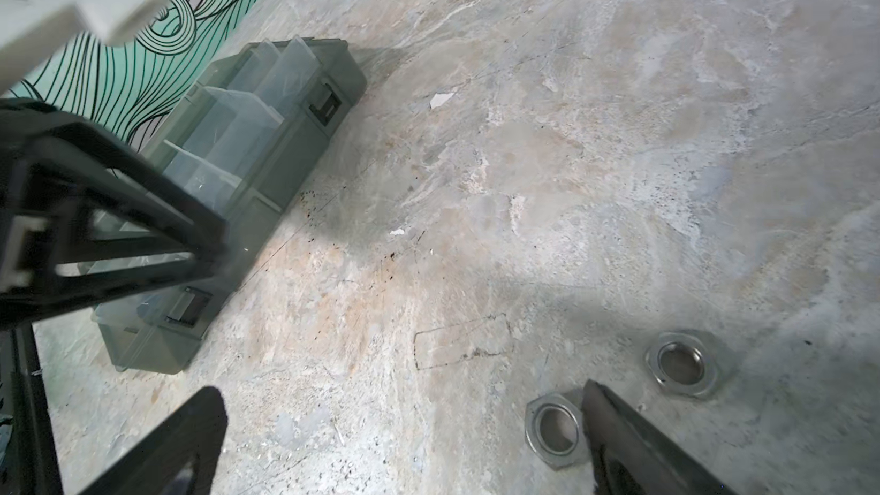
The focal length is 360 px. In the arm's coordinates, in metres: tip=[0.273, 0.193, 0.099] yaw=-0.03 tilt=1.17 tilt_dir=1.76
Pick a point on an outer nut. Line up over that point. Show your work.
Outer nut: at (682, 363)
Going straight down, the gripper lands at: (495, 440)
Error right in the image ≈ 0.079 m
Error up in the image ≈ 0.018 m
Image right, in the arm's axes = (cos(yaw), sin(yaw)) = (cos(-0.03), sin(-0.03)) = (1.000, -0.030)
Image up, in the arm's axes = (-sin(yaw), cos(yaw)) = (0.030, 1.000)
Move = error right × image right + error up × image up = 0.079 × (1.000, -0.030) + 0.018 × (0.030, 1.000) = (0.080, 0.016) m
Goal = tip + move = (0.273, 0.193) + (0.080, 0.016) = (0.353, 0.209) m
Distance to move = √(0.080² + 0.016²) = 0.082 m
Already lined up (within 0.02 m)? 0.082 ≥ 0.02, so no
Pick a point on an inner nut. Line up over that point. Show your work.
Inner nut: at (554, 431)
Going straight down, the gripper lands at: (495, 440)
Error right in the image ≈ 0.026 m
Error up in the image ≈ 0.001 m
Image right, in the arm's axes = (cos(yaw), sin(yaw)) = (cos(-0.03), sin(-0.03)) = (1.000, -0.030)
Image up, in the arm's axes = (-sin(yaw), cos(yaw)) = (0.030, 1.000)
Move = error right × image right + error up × image up = 0.026 × (1.000, -0.030) + 0.001 × (0.030, 1.000) = (0.026, 0.000) m
Goal = tip + move = (0.273, 0.193) + (0.026, 0.000) = (0.299, 0.193) m
Distance to move = √(0.026² + 0.000²) = 0.026 m
Already lined up (within 0.02 m)? 0.026 ≥ 0.02, so no
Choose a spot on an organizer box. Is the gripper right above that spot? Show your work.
Organizer box: at (271, 184)
Going straight down, the gripper lands at: (495, 440)
Error right in the image ≈ -0.151 m
Error up in the image ≈ 0.178 m
Image right, in the arm's axes = (cos(yaw), sin(yaw)) = (cos(-0.03), sin(-0.03)) = (1.000, -0.030)
Image up, in the arm's axes = (-sin(yaw), cos(yaw)) = (0.030, 1.000)
Move = error right × image right + error up × image up = -0.151 × (1.000, -0.030) + 0.178 × (0.030, 1.000) = (-0.146, 0.183) m
Goal = tip + move = (0.273, 0.193) + (-0.146, 0.183) = (0.127, 0.376) m
Distance to move = √((-0.146)² + 0.183²) = 0.234 m
Lined up (within 0.02 m)? 0.234 ≥ 0.02, so no
